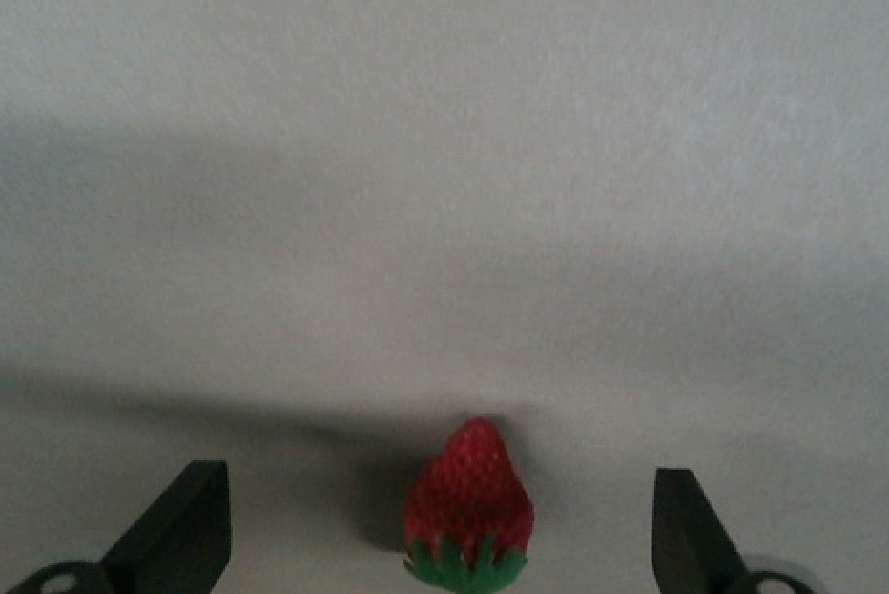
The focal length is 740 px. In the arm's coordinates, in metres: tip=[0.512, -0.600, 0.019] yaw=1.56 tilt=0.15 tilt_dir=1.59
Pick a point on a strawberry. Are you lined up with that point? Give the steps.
Strawberry: pixel (468, 510)
Spot straight below the gripper: (440, 500)
Error right in the picture: about 0.006 m
Error up in the picture: about -0.002 m
Picture right, in the arm's axes = (cos(yaw), sin(yaw)) = (cos(1.56), sin(1.56)) = (0.011, 1.000)
Picture up, in the arm's axes = (-sin(yaw), cos(yaw)) = (-1.000, 0.011)
Move = error right * picture right + error up * picture up = 0.006 * (0.011, 1.000) + (-0.002) * (-1.000, 0.011) = (0.002, 0.006) m
Goal = tip + move = (0.512, -0.600) + (0.002, 0.006) = (0.514, -0.594) m
Distance to move = sqrt(0.002^2 + 0.006^2) = 0.006 m
Lined up (within 0.02 m)? 0.006 < 0.02, so yes
